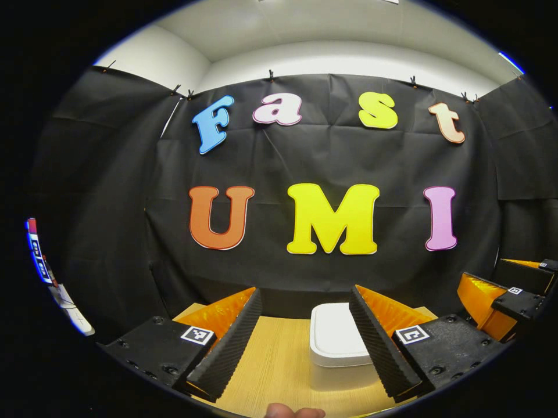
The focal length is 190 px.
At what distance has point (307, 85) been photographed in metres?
0.748

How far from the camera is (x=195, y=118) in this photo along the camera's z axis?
0.826m

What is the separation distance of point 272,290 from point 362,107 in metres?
1.001

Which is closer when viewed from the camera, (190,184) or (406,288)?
(406,288)

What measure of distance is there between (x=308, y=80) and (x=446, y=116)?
79.8 centimetres

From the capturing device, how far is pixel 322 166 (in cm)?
69.7

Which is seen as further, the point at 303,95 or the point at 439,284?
the point at 303,95

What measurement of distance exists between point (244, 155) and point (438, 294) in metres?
1.114

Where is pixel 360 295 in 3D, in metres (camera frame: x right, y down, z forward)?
(0.059, 0.075, 0.118)

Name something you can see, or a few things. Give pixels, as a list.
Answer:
- white garbage bin [335,343]

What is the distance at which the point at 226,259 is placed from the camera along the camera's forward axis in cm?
70.1

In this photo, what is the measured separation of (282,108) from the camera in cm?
75.5

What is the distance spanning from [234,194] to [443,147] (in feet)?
3.287

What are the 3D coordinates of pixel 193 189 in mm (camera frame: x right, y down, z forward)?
(-385, -98, 765)

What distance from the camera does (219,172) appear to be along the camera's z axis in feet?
2.532

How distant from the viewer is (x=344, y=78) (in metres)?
0.712

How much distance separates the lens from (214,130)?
797mm
